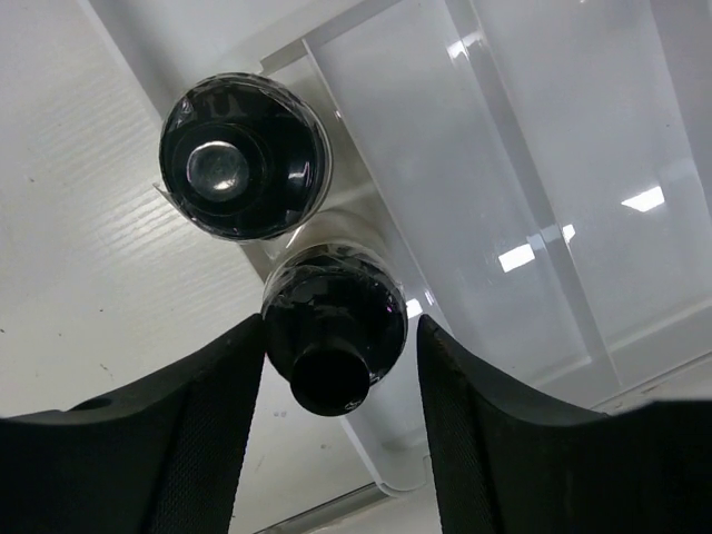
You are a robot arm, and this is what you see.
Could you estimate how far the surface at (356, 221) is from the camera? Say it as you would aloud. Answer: Twenty-five centimetres.
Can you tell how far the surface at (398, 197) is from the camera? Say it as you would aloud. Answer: Twenty-six centimetres.
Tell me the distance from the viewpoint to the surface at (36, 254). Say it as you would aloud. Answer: Twenty-seven centimetres.
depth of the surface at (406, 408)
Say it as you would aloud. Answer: Thirty centimetres.
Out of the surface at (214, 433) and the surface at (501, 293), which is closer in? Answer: The surface at (214, 433).
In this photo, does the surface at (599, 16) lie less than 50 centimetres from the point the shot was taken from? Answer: Yes.
